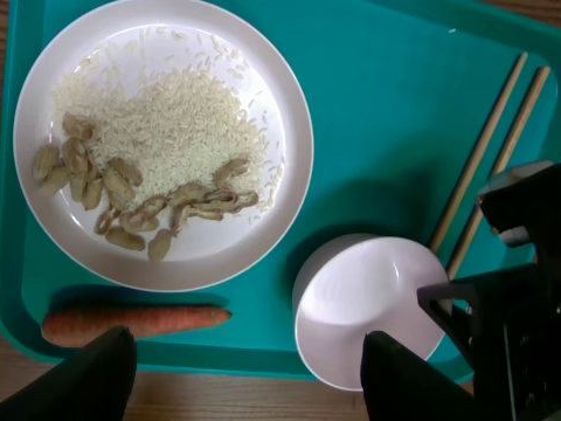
**farther from camera: the point at (408, 354) than the point at (22, 126)? Write 1 for yes and 0 for no.**
0

**farther from camera: the point at (556, 99) than the point at (426, 250)? Write 1 for yes and 0 for no.**
1

**farther from camera: the point at (185, 33) than the point at (178, 347)? Write 1 for yes and 0 for no.**
0

**depth of the point at (244, 255)
Tell me briefly.**
The depth of the point at (244, 255) is 270 millimetres.

**What's the straight distance from the point at (408, 354) over to the point at (22, 126)? Use a full sentence.**
The direct distance between the point at (408, 354) and the point at (22, 126) works out to 235 millimetres.

